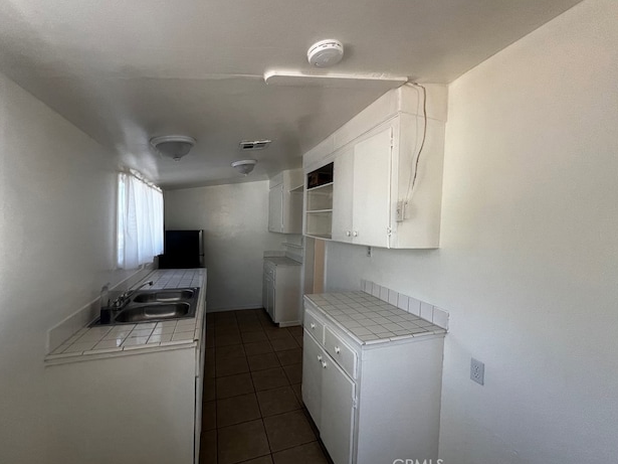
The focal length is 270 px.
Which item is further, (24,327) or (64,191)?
(64,191)

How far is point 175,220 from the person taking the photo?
15.1 ft

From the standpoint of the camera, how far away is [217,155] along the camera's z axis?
247cm

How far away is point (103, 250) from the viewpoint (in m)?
1.97

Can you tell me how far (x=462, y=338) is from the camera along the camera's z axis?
1506 mm

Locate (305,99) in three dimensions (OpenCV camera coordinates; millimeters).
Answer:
(-15, -712, 1455)

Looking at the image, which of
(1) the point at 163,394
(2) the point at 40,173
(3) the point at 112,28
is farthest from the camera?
(1) the point at 163,394

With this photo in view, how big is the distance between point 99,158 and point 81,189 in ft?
1.27

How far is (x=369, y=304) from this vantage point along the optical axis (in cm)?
211

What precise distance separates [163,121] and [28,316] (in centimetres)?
115

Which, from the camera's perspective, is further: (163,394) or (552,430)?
(163,394)

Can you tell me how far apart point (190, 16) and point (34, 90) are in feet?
2.84

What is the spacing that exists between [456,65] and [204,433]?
2867 mm

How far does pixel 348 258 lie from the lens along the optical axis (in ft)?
9.23

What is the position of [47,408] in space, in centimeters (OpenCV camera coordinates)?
(-124, 84, 129)

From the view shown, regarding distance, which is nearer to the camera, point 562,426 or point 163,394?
point 562,426

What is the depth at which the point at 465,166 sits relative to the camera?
4.85 feet

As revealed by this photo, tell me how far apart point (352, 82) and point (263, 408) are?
253cm

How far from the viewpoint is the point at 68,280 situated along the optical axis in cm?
151

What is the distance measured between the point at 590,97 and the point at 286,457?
98.0 inches

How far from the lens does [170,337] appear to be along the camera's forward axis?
1555 millimetres

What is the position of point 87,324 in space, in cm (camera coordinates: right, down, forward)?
(-142, 59, 174)

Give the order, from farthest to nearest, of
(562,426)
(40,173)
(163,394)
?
(163,394), (40,173), (562,426)
